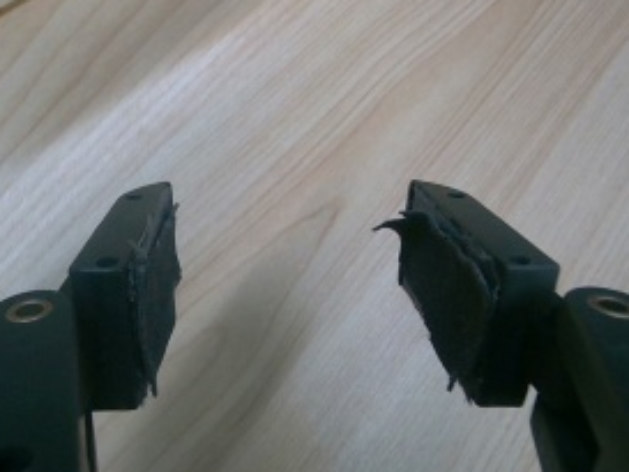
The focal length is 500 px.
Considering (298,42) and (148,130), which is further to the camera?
(298,42)

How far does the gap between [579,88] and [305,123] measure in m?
0.103

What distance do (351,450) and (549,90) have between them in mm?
139

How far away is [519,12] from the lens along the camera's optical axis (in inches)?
7.58

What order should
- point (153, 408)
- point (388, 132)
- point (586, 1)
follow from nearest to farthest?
point (153, 408), point (388, 132), point (586, 1)

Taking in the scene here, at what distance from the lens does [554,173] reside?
0.569ft

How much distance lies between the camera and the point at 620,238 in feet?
0.565

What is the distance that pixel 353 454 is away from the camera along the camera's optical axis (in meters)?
0.129

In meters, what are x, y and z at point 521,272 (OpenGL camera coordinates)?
(0.031, -0.005, -0.079)

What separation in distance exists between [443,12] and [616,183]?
8.3 cm

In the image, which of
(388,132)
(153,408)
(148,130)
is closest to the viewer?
(153,408)

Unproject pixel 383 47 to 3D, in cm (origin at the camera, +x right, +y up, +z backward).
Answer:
(2.3, 6.4, -17.2)

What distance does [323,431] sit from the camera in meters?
0.129

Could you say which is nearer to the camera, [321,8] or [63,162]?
[63,162]

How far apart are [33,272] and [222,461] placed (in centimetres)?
6.8

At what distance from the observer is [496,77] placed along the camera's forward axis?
0.180m

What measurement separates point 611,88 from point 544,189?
54mm

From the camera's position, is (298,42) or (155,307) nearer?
(155,307)

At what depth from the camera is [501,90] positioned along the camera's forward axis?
0.587ft

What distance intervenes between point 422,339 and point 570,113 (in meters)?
0.100

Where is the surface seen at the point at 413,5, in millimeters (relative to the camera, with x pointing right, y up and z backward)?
(35, 82, -181)

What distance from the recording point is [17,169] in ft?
0.420

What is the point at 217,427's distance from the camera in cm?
12.3
